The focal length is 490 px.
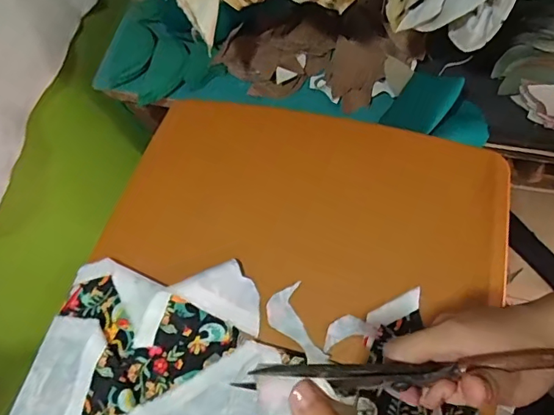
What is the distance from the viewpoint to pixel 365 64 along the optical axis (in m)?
0.749

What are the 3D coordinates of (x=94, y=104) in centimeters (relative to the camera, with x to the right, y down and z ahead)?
(-33.1, -19.8, 97.5)

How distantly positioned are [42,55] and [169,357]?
1.743 feet

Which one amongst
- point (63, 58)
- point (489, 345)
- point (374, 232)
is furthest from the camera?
point (63, 58)

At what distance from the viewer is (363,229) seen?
643 millimetres

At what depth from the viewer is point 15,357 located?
0.931 metres

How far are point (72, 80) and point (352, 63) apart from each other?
49.9 cm

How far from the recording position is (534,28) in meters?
0.675

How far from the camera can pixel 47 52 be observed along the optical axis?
0.828m

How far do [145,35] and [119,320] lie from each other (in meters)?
0.493

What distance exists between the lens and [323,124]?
2.073 ft

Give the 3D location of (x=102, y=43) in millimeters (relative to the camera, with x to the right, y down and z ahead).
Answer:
(-322, -314, 974)

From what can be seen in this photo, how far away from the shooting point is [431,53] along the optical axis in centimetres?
73.1

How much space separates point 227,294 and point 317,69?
1.380 feet

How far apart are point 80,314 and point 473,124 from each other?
1.860 feet

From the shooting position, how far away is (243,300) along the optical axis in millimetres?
570

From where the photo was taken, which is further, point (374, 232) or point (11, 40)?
point (11, 40)

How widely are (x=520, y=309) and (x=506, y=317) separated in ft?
0.039

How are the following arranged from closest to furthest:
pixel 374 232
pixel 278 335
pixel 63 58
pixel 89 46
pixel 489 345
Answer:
pixel 489 345 < pixel 278 335 < pixel 374 232 < pixel 63 58 < pixel 89 46

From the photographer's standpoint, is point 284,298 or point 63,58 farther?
point 63,58

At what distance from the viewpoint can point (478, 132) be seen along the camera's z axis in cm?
68.5

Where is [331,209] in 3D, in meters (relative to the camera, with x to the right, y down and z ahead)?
(0.077, 0.002, 0.657)

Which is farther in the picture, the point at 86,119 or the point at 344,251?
the point at 86,119
